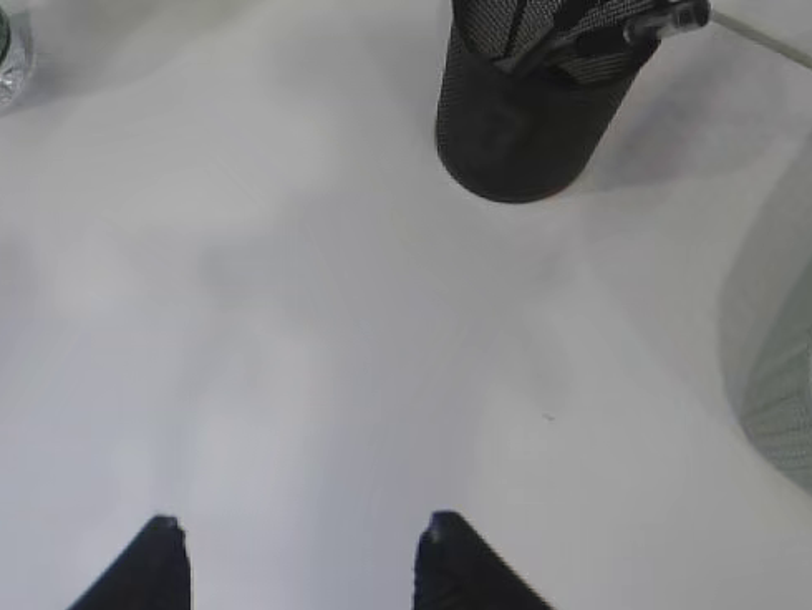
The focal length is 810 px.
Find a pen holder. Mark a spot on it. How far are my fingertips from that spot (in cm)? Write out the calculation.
Where the fingertips would meet: pixel (298, 537), depth ~ 12.1 cm
Pen holder: pixel (514, 140), depth ~ 35.1 cm
Ahead = object depth - fingertip depth = 35.1 - 12.1 = 23.0 cm
Right of the fingertips ~ 9.0 cm
Down from the fingertips ~ -12.3 cm
Distance = sqrt(ahead**2 + right**2 + down**2) = sqrt(23.0**2 + 9.0**2 + (-12.3)**2) = 27.6 cm
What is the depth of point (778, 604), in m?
0.358
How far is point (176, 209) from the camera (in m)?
0.426
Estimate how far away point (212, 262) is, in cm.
41.7
